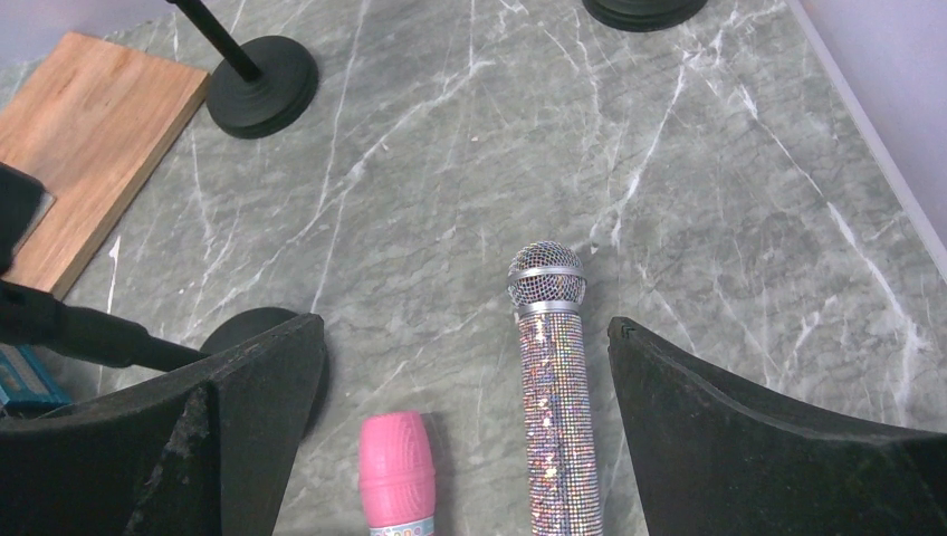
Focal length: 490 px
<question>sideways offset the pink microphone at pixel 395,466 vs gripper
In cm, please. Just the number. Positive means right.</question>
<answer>-4.3</answer>
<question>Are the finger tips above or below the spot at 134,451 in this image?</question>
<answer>Above.</answer>
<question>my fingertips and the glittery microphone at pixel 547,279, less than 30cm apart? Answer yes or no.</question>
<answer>Yes.</answer>
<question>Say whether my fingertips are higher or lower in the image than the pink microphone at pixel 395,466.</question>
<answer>Higher.</answer>
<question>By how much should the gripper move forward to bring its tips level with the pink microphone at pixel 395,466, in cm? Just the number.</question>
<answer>0.8</answer>
